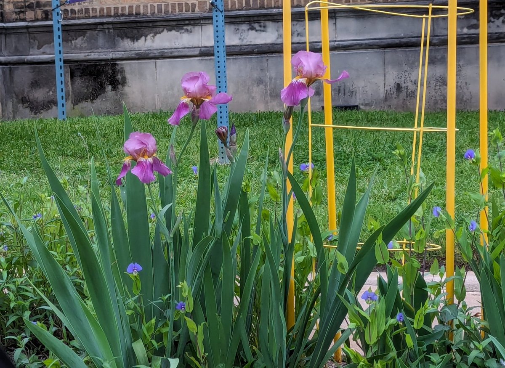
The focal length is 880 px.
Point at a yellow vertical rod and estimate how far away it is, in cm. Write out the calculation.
Pixel: (328, 135)
Edge pixels: (323, 6), (338, 360)
Span in pixels = sqrt((338 - 323)^2 + (360 - 6)^2) = 354 px
True span: about 105.2 cm
Depth = focal length * true span / span in pixels = 880 * 105.2 / 354 = 261.5 cm
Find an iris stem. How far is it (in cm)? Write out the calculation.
Pixel: (186, 143)
Edge pixels: (176, 165), (195, 124)
Span in pixels = sqrt((195 - 176)^2 + (165 - 124)^2) = 45 px
True span: about 10.5 cm
Depth = focal length * true span / span in pixels = 880 * 10.5 / 45 = 205.3 cm
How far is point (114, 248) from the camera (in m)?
2.32
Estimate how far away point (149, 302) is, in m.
2.31
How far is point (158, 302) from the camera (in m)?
2.29
